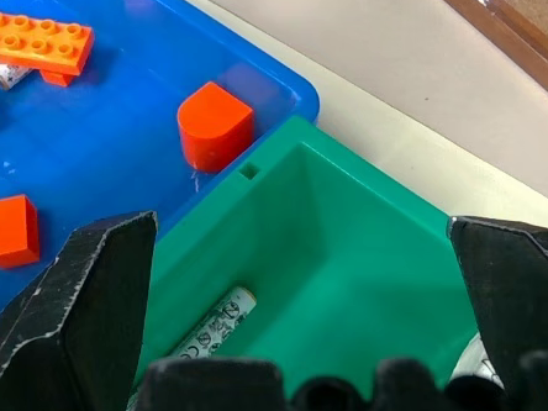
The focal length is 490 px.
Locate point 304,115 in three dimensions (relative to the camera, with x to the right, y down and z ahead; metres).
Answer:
(0.013, -0.039, 0.212)

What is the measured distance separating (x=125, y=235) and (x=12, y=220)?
176mm

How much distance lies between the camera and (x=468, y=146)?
0.288 metres

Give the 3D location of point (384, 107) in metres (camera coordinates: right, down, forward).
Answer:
(0.067, -0.059, 0.300)

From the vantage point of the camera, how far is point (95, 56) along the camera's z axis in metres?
0.300

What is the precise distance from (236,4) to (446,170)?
0.592ft

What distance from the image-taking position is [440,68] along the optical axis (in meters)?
0.318

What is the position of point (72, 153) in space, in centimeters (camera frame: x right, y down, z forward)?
(-11.0, -2.8, 26.4)

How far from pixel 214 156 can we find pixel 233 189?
0.073m

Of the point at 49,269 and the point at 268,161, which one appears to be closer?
the point at 49,269

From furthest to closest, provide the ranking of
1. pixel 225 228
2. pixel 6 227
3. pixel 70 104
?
pixel 70 104
pixel 6 227
pixel 225 228

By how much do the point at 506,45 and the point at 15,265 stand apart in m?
0.322

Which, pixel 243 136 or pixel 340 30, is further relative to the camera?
pixel 340 30

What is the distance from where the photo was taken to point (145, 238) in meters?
0.093

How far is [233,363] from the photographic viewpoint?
0.175 feet

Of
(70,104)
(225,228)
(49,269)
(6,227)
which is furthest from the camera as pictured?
(70,104)

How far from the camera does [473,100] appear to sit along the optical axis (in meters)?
0.306

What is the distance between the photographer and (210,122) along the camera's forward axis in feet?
0.788

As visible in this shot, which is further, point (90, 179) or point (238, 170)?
point (90, 179)

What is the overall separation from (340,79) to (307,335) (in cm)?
16.9

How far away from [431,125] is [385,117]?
0.028 meters

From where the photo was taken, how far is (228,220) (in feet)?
0.580

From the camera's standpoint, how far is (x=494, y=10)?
1.095 ft
